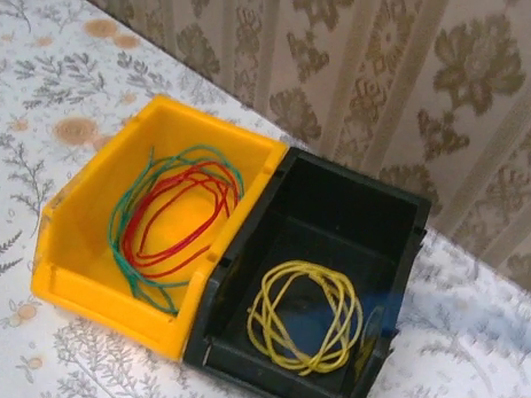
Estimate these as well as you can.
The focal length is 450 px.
Is the black plastic bin near x=325, y=211 too broad to fit between fingers with a 20 cm opening?
Answer: no
Answer down or up: on screen, which way is the black plastic bin near x=325, y=211 from the loose yellow coil?
Answer: up
